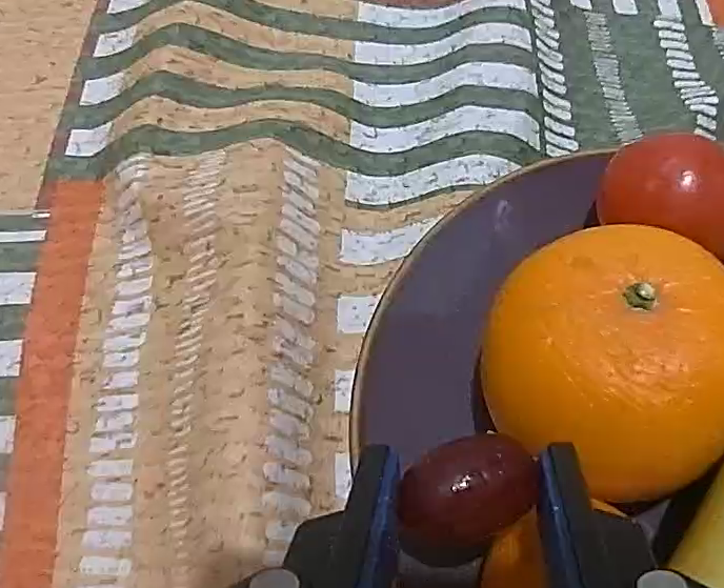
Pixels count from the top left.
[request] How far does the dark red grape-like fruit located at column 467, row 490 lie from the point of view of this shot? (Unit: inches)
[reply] About 5 inches
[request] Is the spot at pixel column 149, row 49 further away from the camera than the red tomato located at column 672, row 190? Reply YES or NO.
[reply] YES
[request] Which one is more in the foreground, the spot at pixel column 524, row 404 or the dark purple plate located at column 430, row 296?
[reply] The spot at pixel column 524, row 404
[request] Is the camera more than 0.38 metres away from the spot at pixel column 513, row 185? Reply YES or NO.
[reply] NO
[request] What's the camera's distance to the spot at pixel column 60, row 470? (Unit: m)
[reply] About 0.17 metres
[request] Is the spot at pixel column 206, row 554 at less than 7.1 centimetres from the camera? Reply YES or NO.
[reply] NO
